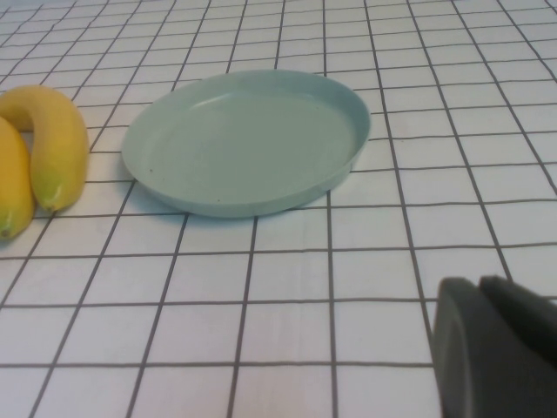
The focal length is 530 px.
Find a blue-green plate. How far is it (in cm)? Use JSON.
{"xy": [248, 144], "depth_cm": 41.6}
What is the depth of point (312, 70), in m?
0.515
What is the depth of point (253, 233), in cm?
34.2
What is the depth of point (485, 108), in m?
0.436
